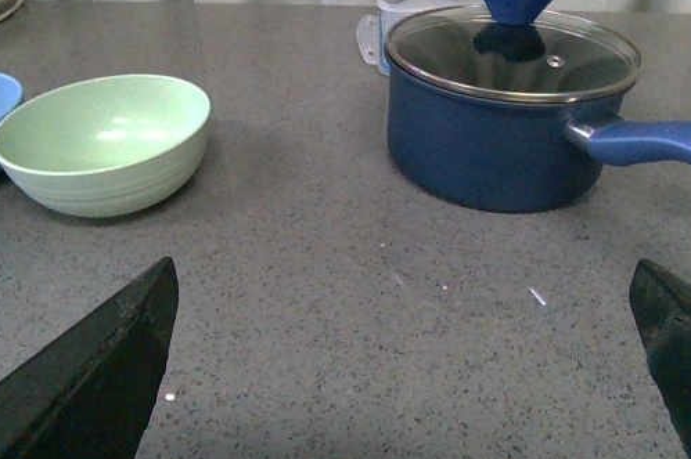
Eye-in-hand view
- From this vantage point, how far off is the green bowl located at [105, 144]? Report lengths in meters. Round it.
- Approximately 0.42 m
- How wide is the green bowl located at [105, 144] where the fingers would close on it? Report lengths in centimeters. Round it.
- Approximately 12 cm
